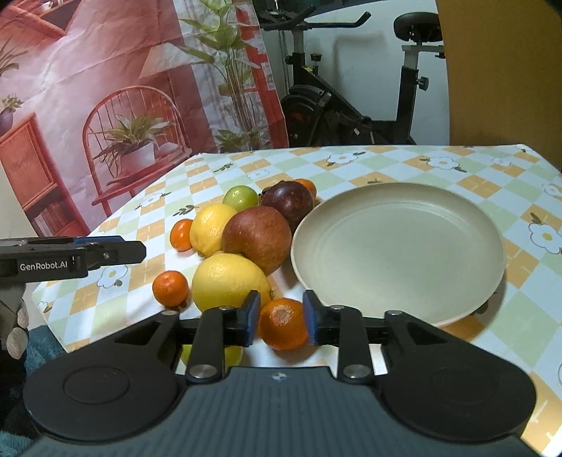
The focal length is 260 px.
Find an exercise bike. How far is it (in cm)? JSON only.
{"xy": [319, 116], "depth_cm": 115.7}
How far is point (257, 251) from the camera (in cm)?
21.5
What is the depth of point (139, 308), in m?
0.249
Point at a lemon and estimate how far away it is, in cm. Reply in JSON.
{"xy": [206, 233], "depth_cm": 26.1}
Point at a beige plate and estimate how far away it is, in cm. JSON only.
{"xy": [418, 249], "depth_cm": 22.3}
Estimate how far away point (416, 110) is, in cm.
104.3
